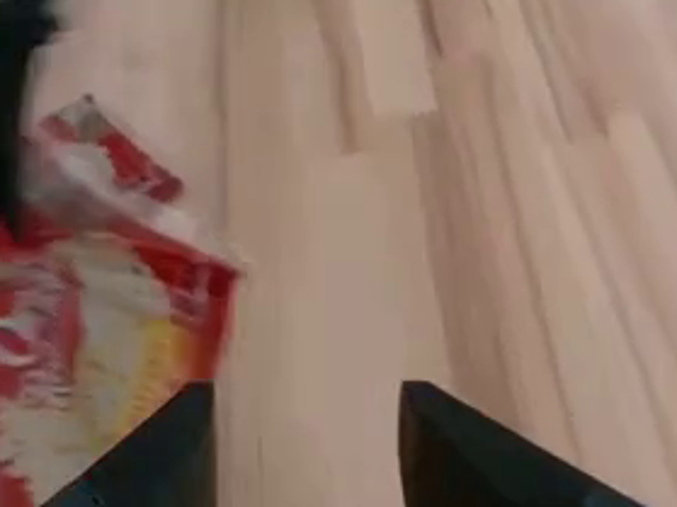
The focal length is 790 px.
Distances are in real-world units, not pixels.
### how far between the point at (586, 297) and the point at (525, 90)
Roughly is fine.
16 centimeters

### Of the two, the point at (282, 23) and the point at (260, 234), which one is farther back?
the point at (282, 23)

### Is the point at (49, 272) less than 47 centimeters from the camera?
yes

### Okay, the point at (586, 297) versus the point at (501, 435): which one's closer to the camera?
the point at (501, 435)

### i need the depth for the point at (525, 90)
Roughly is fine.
53 centimeters

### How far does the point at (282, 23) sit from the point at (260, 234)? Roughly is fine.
20 centimeters

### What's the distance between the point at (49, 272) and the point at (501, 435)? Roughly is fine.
21 centimeters

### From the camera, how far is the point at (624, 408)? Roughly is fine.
39 centimeters

